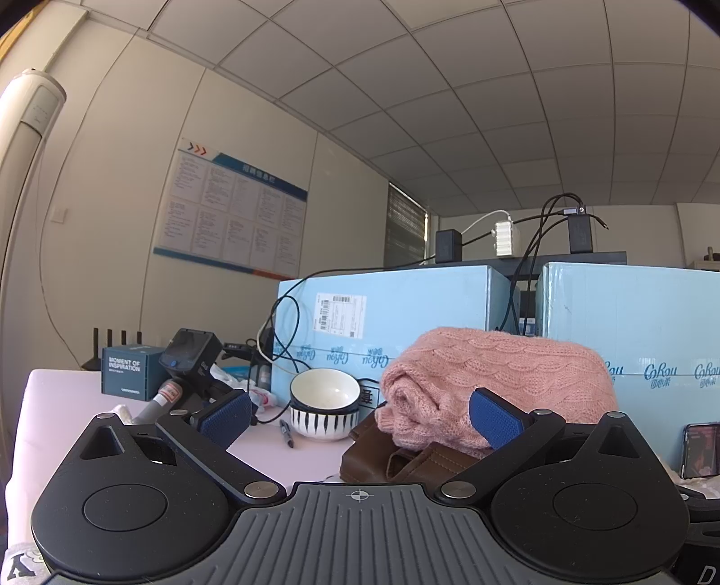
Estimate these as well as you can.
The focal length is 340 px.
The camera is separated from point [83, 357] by 131 cm.
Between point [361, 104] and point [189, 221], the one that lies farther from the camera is point [361, 104].
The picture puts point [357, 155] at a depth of 310 cm.
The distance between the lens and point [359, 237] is 320 cm.
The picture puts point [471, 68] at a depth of 172 cm.
